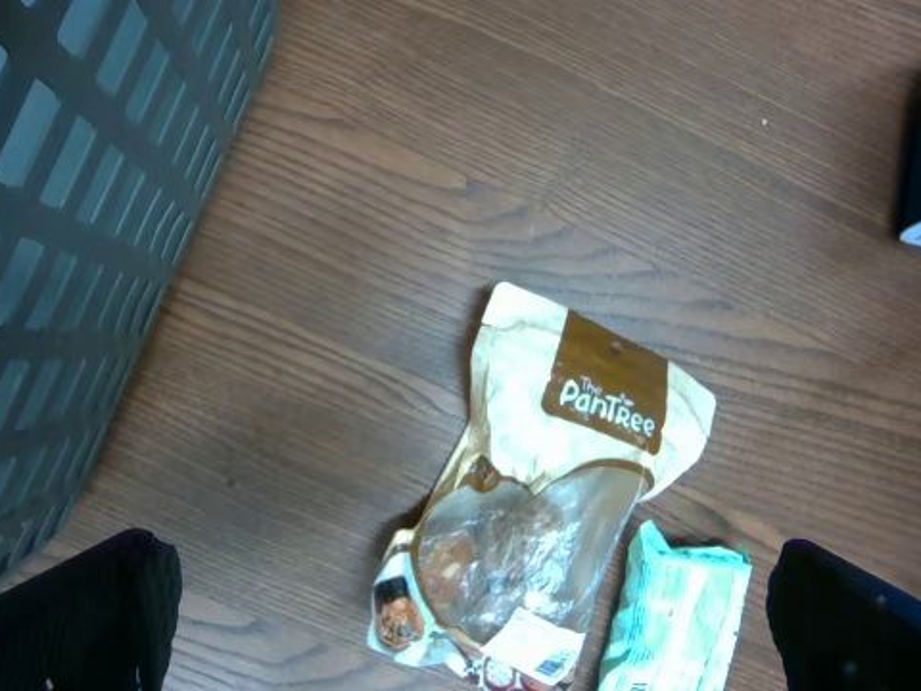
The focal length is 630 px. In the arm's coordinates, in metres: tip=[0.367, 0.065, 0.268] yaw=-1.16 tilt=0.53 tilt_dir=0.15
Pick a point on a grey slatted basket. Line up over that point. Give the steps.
Grey slatted basket: pixel (50, 108)
Spot straight below the gripper: (397, 429)
Gap right in the image ≈ -0.101 m
Gap up in the image ≈ 0.099 m
Image right, in the arm's axes = (cos(yaw), sin(yaw)) = (cos(-1.16), sin(-1.16)) = (0.399, -0.917)
Image up, in the arm's axes = (-sin(yaw), cos(yaw)) = (0.917, 0.399)
Move = gap right · image right + gap up · image up = -0.101 · (0.399, -0.917) + 0.099 · (0.917, 0.399) = (0.050, 0.132) m
Goal = tip + move = (0.367, 0.065) + (0.050, 0.132) = (0.417, 0.197) m
Distance to move = √(0.050² + 0.132²) = 0.141 m
Lined up already (within 0.02 m)? 0.141 ≥ 0.02, so no
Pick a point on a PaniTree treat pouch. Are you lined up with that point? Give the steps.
PaniTree treat pouch: pixel (591, 415)
Spot straight below the gripper: (397, 429)
Gap right in the image ≈ 0.101 m
Gap up in the image ≈ 0.011 m
Image right, in the arm's axes = (cos(yaw), sin(yaw)) = (cos(-1.16), sin(-1.16)) = (0.399, -0.917)
Image up, in the arm's axes = (-sin(yaw), cos(yaw)) = (0.917, 0.399)
Move = gap right · image right + gap up · image up = 0.101 · (0.399, -0.917) + 0.011 · (0.917, 0.399) = (0.050, -0.088) m
Goal = tip + move = (0.367, 0.065) + (0.050, -0.088) = (0.417, -0.023) m
Distance to move = √(0.050² + (-0.088)²) = 0.101 m
Lined up (within 0.02 m)? 0.101 ≥ 0.02, so no
